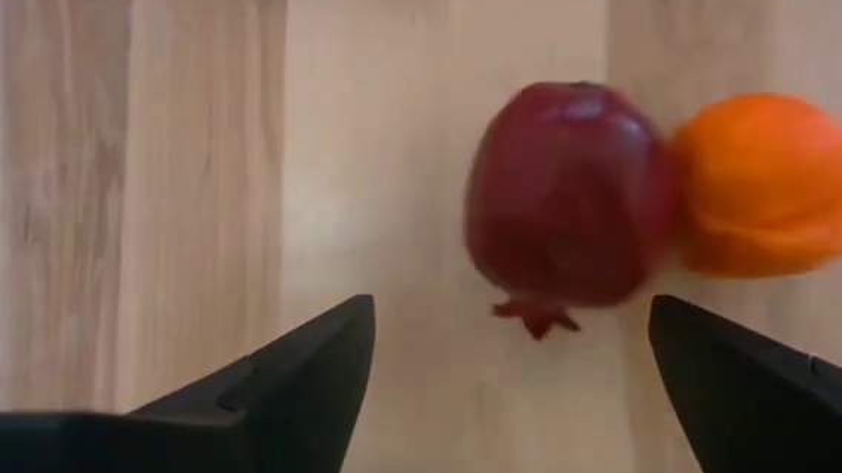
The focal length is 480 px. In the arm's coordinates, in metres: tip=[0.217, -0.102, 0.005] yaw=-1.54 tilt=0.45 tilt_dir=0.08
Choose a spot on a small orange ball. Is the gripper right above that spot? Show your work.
Small orange ball: pixel (768, 184)
Where the gripper would land: (516, 310)
Offset right in the image ≈ 0.048 m
Offset up in the image ≈ 0.027 m
Image right, in the arm's axes = (cos(yaw), sin(yaw)) = (cos(-1.54), sin(-1.54)) = (0.031, -1.000)
Image up, in the arm's axes = (-sin(yaw), cos(yaw)) = (1.000, 0.031)
Move = offset right · image right + offset up · image up = 0.048 · (0.031, -1.000) + 0.027 · (1.000, 0.031) = (0.028, -0.047) m
New position = tip + move = (0.217, -0.102) + (0.028, -0.047) = (0.245, -0.149) m
Length of the move = √(0.028² + (-0.047)²) = 0.055 m
Lined up (within 0.02 m)? 0.055 ≥ 0.02, so no
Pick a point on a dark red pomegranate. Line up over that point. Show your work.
Dark red pomegranate: pixel (571, 196)
Where the gripper would land: (516, 310)
Offset right in the image ≈ 0.008 m
Offset up in the image ≈ 0.023 m
Image right, in the arm's axes = (cos(yaw), sin(yaw)) = (cos(-1.54), sin(-1.54)) = (0.031, -1.000)
Image up, in the arm's axes = (-sin(yaw), cos(yaw)) = (1.000, 0.031)
Move = offset right · image right + offset up · image up = 0.008 · (0.031, -1.000) + 0.023 · (1.000, 0.031) = (0.023, -0.007) m
New position = tip + move = (0.217, -0.102) + (0.023, -0.007) = (0.240, -0.109) m
Length of the move = √(0.023² + (-0.007)²) = 0.024 m
Lined up before the move (within 0.02 m)? 0.024 ≥ 0.02, so no
